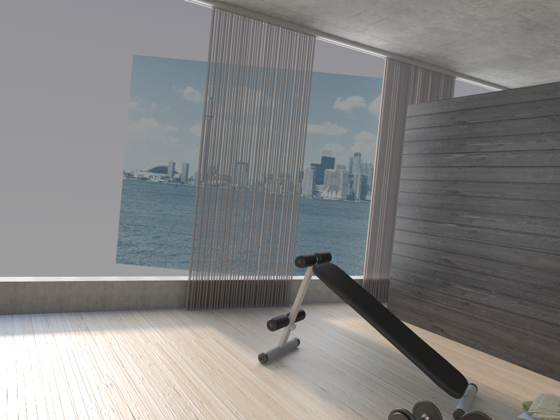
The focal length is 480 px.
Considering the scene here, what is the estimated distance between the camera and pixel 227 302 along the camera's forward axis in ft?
15.0

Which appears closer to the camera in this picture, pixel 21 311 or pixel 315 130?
pixel 21 311

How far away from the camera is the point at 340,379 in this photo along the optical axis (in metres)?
3.07

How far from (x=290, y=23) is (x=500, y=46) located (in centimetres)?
206

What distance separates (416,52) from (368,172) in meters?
29.3

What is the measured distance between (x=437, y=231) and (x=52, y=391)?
11.0 feet

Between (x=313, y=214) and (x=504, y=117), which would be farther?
(x=313, y=214)

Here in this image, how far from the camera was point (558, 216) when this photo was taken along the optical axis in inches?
138

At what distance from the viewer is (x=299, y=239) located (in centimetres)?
3422

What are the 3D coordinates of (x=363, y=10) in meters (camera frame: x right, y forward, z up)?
(0.72, 4.17, 1.71)

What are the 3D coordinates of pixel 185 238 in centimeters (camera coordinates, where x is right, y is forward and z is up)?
(-670, 3426, -203)

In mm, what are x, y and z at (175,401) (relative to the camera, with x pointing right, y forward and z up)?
(-546, 2541, -1001)

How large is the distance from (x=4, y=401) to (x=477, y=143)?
3818 millimetres

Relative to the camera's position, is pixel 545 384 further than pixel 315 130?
No

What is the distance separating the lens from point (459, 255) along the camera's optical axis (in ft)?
13.9

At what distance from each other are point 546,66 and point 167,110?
3116 centimetres

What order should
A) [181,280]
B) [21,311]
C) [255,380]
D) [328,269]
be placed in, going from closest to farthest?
1. [255,380]
2. [328,269]
3. [21,311]
4. [181,280]

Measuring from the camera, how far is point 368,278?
214 inches

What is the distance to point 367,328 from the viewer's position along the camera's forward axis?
4.35 meters

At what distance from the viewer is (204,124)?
14.3 feet

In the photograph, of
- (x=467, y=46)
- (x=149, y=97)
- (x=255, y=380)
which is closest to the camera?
(x=255, y=380)

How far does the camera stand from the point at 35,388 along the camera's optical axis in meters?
2.53

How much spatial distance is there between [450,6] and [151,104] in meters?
32.3
